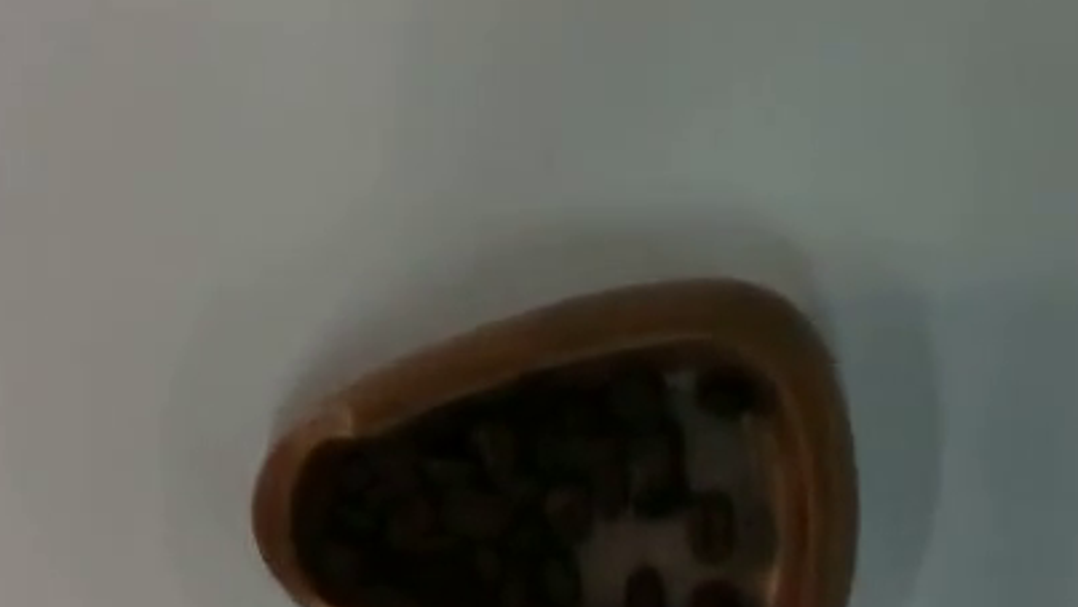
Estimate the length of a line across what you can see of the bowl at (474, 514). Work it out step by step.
Physical size ≈ 9.8 cm
Opposite edges: (252, 516), (857, 516)
Size in the image = 857 - 252 = 605 px
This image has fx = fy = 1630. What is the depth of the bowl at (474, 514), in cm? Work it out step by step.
Distance from the camera = focal length * physical size / size in the image = 1630 * 9.8 / 605 = 26.4 cm
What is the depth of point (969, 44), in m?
0.273
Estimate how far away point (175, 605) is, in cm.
28.4
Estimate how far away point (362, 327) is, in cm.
27.8
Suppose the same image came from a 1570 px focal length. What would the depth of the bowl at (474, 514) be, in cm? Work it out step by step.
Distance from the camera = focal length * physical size / size in the image = 1570 * 9.8 / 605 = 25.4 cm
